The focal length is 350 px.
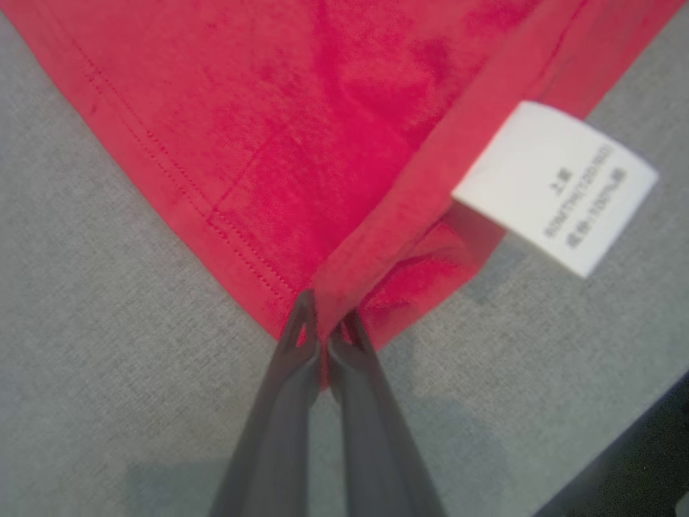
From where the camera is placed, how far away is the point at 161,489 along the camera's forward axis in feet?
0.42

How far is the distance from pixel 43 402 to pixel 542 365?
0.630 feet

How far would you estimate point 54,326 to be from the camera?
0.13 meters

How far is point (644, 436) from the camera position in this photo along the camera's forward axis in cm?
13.8

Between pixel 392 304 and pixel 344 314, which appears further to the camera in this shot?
pixel 392 304

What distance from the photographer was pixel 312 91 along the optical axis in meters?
0.13

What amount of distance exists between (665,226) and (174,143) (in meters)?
0.19

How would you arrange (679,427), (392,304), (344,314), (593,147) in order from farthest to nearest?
(679,427) > (392,304) > (344,314) > (593,147)

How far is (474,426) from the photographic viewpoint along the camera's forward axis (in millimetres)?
133

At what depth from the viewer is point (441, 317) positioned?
0.13 m

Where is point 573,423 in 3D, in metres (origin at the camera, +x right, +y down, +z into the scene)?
(0.087, 0.063, 0.138)

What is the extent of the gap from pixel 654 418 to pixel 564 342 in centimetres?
5.0

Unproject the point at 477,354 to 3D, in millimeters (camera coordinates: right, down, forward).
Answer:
(48, 35, 132)

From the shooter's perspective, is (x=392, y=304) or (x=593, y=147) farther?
(x=392, y=304)

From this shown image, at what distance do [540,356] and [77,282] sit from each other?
0.589 feet

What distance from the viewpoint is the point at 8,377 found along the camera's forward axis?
133 millimetres

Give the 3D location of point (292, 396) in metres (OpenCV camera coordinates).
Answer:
(-0.010, 0.026, 0.068)

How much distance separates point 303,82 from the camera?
0.440 ft

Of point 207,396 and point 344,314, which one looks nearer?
point 344,314

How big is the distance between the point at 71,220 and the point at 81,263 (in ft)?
0.06

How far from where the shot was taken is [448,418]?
132 mm

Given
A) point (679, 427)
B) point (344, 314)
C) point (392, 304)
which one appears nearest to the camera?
point (344, 314)

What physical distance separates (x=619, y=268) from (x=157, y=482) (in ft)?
0.63
